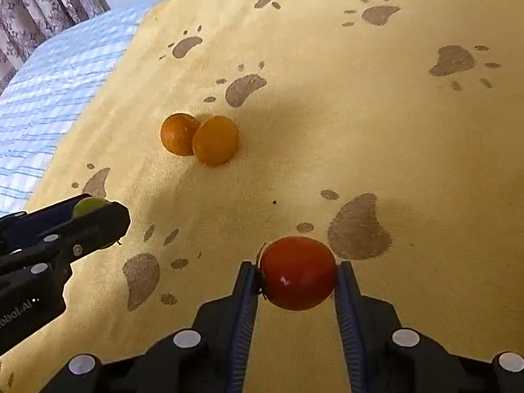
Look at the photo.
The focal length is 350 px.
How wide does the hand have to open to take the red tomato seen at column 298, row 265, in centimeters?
around 2.5 cm
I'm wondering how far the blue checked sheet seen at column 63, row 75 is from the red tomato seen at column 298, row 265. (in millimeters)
around 631 mm
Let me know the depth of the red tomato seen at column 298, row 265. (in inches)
around 4.4 in
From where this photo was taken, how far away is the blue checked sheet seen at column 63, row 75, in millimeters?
around 521 mm
